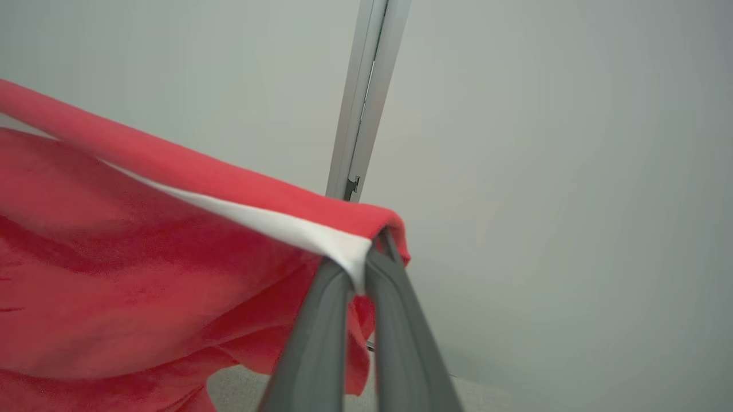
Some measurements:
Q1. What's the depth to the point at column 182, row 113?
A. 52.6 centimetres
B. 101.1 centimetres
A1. A

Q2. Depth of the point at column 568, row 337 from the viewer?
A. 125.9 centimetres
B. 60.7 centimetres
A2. B

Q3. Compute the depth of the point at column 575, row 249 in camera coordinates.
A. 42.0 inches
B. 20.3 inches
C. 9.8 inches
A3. B

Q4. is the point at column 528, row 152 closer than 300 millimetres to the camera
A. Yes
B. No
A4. B

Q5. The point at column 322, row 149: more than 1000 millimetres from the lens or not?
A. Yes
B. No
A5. B

